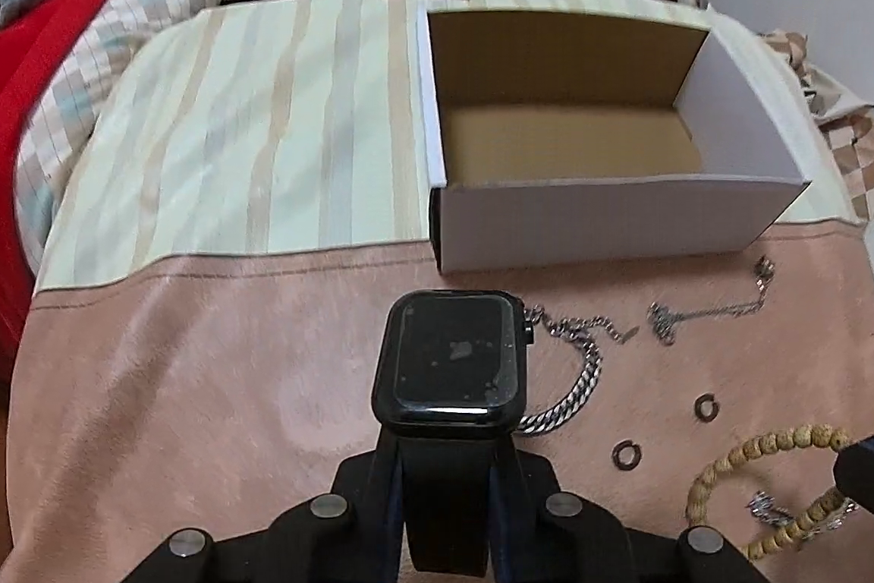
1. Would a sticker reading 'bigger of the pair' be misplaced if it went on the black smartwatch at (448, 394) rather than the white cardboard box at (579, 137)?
Yes
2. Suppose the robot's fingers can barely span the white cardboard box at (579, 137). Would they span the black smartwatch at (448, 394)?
Yes
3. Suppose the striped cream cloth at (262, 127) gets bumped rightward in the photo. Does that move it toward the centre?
Yes
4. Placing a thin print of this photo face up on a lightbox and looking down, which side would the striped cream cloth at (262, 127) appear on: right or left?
Left
